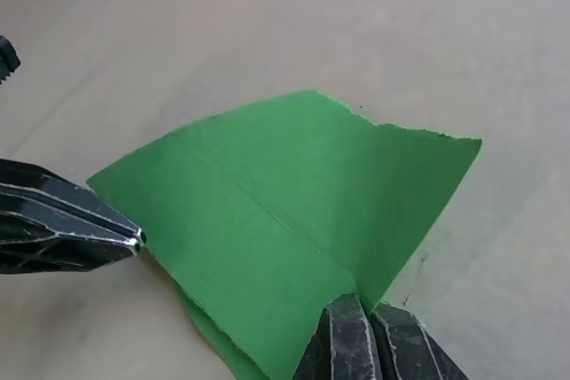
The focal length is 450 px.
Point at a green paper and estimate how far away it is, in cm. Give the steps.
Pixel: (283, 203)
Opposite edges: (184, 304), (419, 130)
Span in pixels = sqrt((419 - 184)^2 + (304 - 130)^2) = 292 px
True span: about 8.6 cm
Distance = focal length * true span / span in pixels = 450 * 8.6 / 292 = 13.3 cm
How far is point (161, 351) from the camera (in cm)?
13.7
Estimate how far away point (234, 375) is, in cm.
11.9
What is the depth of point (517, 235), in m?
0.10
